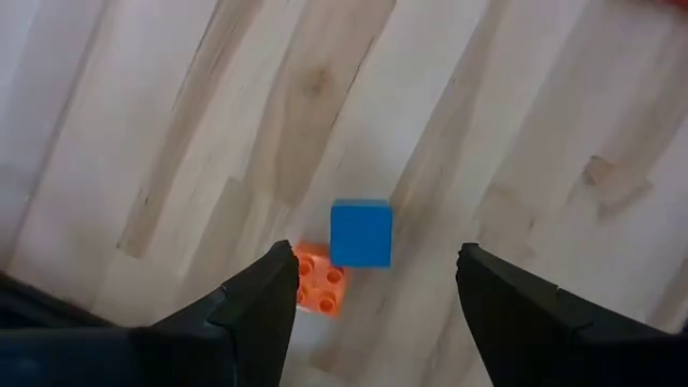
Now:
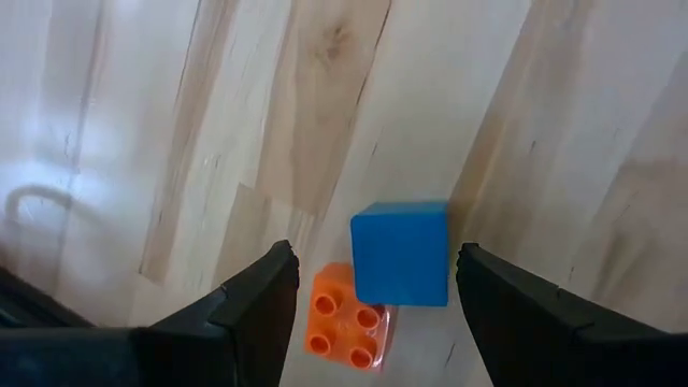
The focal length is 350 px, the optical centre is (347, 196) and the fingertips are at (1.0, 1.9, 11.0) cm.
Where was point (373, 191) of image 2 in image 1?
[336, 191]
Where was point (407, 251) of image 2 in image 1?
[368, 231]
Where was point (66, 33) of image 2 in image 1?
[55, 29]
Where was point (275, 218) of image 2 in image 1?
[258, 206]
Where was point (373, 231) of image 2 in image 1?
[346, 217]
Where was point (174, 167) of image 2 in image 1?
[166, 159]
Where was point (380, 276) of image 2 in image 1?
[348, 248]
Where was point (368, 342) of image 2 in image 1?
[333, 293]
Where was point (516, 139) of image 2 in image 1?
[432, 164]
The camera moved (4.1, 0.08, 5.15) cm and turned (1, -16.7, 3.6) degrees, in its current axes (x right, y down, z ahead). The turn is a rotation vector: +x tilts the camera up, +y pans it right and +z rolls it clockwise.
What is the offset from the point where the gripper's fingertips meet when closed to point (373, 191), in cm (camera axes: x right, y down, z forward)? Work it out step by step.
Match in image 1: (336, 191)
Lens distortion: small
Without the rotation = (336, 191) rotated by (-1, 16.7, -3.6) degrees = (440, 195)
Disparity in x = 440 − 373 = 67 px
Pixels from centre = 440 − 347 = 93 px
Depth = (focal length × move right − pixels from centre × move ahead) ÷ disparity = (350 × 4.1 − 93 × 5.15) ÷ 67 = (1435 − 478.95) ÷ 67 = 956.05 ÷ 67 = 14.3 cm
Right of the camera = (x − centre x) × depth ÷ focal length = (373 − 347) × 14.3 ÷ 350 = 1.1 cm
Down from the camera = (y − centre y) × depth ÷ focal length = (191 − 196) × 14.3 ÷ 350 = -0.2 cm
Offset = (right, down, depth) − fingertips = (1.1, -0.2, 14.3) − (1.0, 1.9, 11.0) = (0.1, -2.1, 3.3) cm
Would the fingertips close on that exact spot? no
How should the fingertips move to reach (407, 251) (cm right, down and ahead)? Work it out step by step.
Match in image 1: (368, 231)
Lens distortion: small
Without the rotation = (368, 231) rotated by (-1, 16.7, -3.6) degrees = (478, 235)
Disparity in x = 478 − 407 = 71 px
Pixels from centre = 478 − 347 = 131 px
Depth = (focal length × move right − pixels from centre × move ahead) ÷ disparity = (350 × 4.1 − 131 × 5.15) ÷ 71 = (1435 − 674.65) ÷ 71 = 760.35 ÷ 71 = 10.7 cm
Right of the camera = (x − centre x) × depth ÷ focal length = (407 − 347) × 10.7 ÷ 350 = 1.8 cm
Down from the camera = (y − centre y) × depth ÷ focal length = (251 − 196) × 10.7 ÷ 350 = 1.7 cm
Offset = (right, down, depth) − fingertips = (1.8, 1.7, 10.7) − (1.0, 1.9, 11.0) = (0.8, -0.2, -0.3) cm
Would the fingertips close on that exact spot? yes
